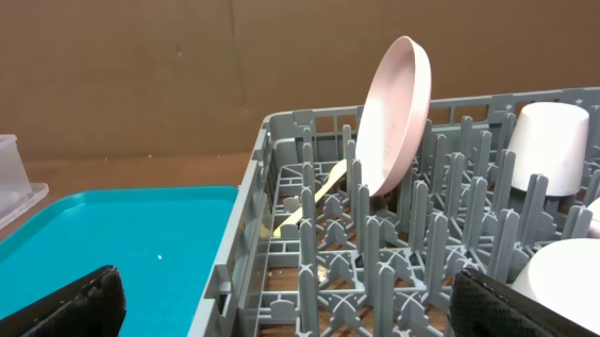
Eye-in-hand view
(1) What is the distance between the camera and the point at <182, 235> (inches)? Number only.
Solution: 16.7
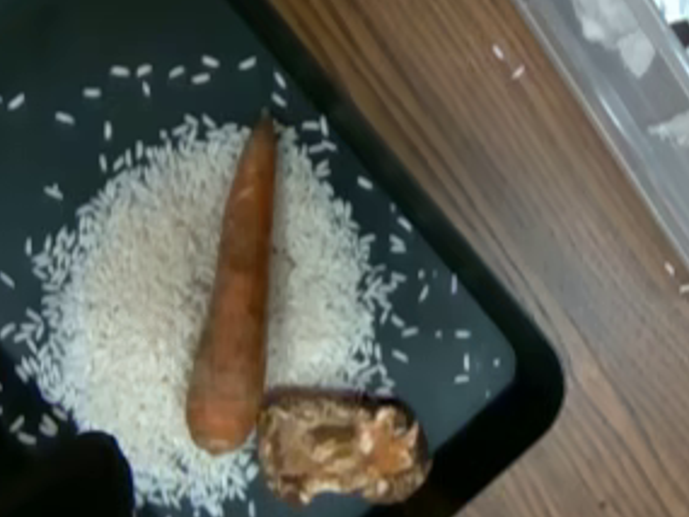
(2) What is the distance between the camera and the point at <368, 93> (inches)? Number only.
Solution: 12.7
